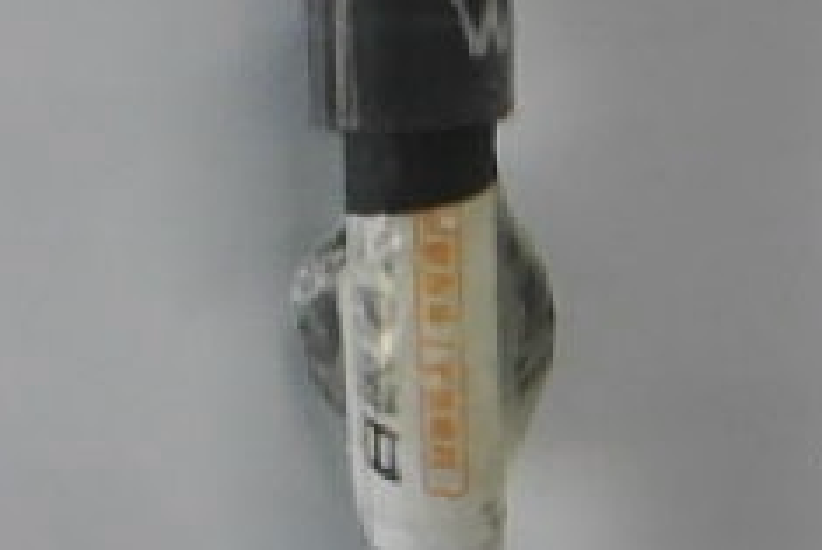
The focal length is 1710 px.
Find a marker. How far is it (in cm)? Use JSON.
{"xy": [428, 317], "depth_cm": 17.4}
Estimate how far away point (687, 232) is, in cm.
20.2
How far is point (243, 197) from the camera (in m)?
0.201
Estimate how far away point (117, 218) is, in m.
0.202
